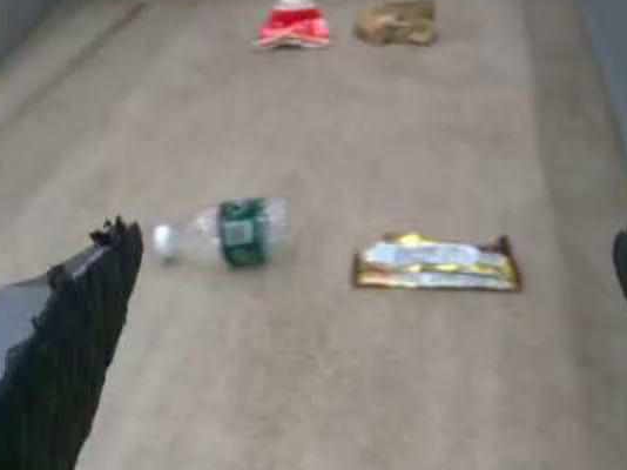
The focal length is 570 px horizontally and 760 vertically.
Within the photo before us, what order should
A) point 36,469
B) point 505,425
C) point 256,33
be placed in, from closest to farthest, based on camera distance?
point 36,469 < point 505,425 < point 256,33

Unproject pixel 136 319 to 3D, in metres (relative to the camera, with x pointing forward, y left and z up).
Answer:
(0.704, 0.216, -0.077)

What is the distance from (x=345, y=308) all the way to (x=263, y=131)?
1.306 feet

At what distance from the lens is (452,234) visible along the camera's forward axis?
78.7cm

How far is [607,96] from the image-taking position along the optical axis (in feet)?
3.307

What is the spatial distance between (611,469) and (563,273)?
0.773ft

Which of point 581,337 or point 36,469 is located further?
point 581,337

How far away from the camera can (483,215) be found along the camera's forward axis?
813mm

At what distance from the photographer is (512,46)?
1.227 metres

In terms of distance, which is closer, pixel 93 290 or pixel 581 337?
pixel 93 290

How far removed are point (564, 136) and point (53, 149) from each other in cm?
87.8

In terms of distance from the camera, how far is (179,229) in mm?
802

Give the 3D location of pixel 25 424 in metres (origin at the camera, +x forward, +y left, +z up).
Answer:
(0.081, 0.041, -0.020)

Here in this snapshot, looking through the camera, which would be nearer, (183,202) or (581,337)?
(581,337)

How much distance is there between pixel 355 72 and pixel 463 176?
0.366 metres

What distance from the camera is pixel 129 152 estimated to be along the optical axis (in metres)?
0.984

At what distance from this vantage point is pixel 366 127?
1.005m

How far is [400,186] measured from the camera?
2.868ft

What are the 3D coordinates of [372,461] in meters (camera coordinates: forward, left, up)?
(0.553, -0.058, -0.166)

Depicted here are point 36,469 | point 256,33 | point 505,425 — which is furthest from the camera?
point 256,33

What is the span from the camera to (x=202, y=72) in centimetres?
120.1

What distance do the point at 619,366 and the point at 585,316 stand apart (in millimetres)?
66

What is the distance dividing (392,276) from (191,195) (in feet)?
1.110
